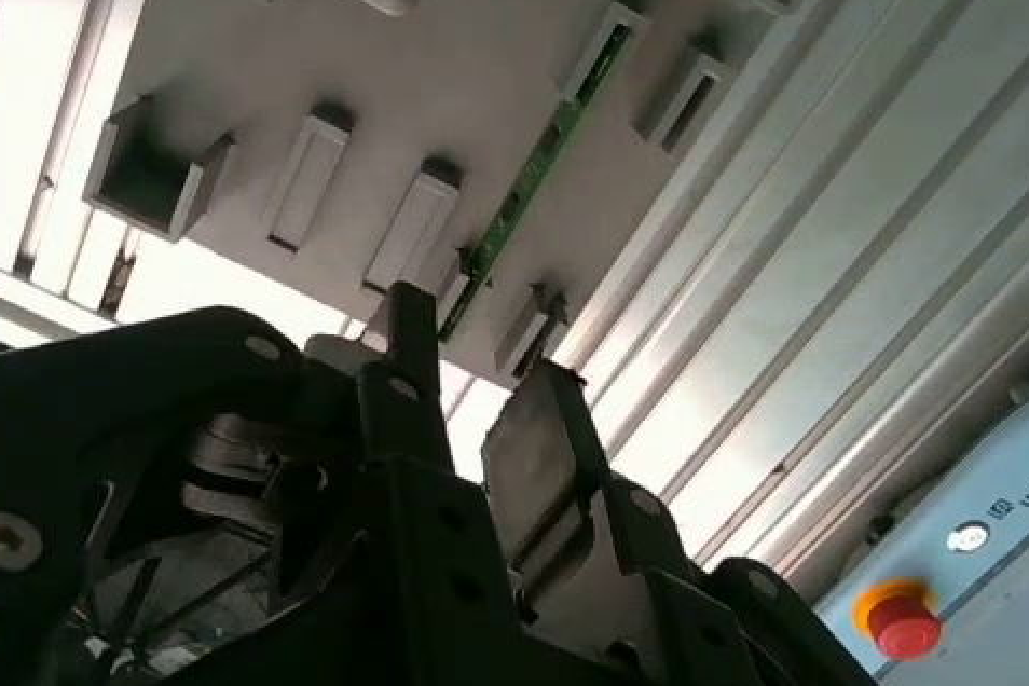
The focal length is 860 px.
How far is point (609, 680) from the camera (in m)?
0.091
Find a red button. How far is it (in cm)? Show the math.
Position in the image: (907, 630)
Edge pixels: (878, 603), (927, 652)
Apparent size = sqrt((927 - 878)**2 + (652 - 603)**2) = 69 px
True size ~ 3.0 cm
Distance = focal length * true size / apparent size = 860 * 3.0 / 69 = 37.4 cm
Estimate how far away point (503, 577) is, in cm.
8.9
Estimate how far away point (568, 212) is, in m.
0.347
